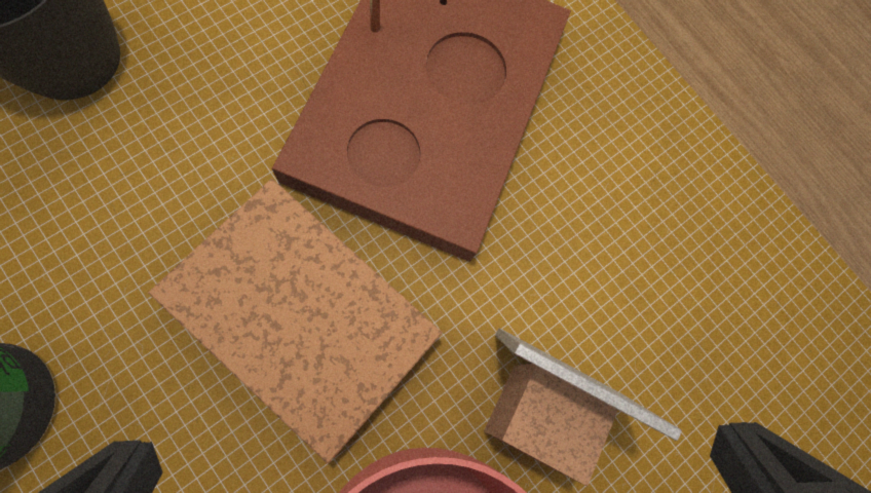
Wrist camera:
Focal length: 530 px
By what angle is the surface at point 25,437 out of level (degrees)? Approximately 90°
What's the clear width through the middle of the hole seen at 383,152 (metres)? Approximately 0.04 m
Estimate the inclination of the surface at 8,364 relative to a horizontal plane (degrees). Approximately 90°
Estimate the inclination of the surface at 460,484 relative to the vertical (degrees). Approximately 90°
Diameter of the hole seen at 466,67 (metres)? Approximately 0.05 m
